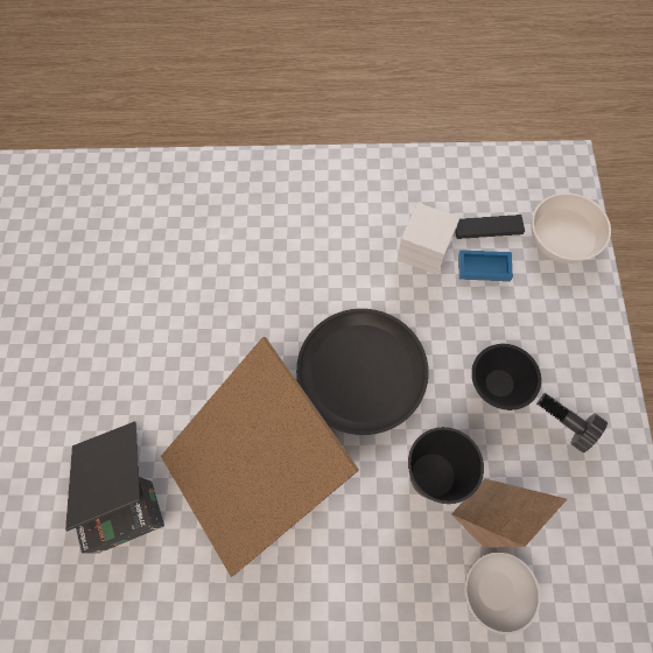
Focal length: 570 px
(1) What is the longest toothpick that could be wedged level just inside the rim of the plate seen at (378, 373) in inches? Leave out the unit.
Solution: 6.4
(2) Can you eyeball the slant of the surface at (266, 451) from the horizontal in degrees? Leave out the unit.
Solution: 41
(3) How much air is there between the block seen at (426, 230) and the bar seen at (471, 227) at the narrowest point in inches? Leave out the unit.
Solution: 0.3
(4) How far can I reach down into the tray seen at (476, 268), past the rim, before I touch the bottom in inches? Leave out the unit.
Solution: 0.3
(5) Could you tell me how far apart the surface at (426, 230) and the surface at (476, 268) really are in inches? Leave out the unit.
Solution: 3.9
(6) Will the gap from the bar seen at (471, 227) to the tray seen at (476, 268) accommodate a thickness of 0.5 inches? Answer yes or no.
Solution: yes
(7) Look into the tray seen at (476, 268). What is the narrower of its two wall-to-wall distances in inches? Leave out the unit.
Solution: 1.1
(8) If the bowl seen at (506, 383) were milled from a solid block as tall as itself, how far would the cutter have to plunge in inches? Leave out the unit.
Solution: 1.3
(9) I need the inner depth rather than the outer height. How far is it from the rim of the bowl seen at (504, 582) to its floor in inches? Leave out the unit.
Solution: 1.1
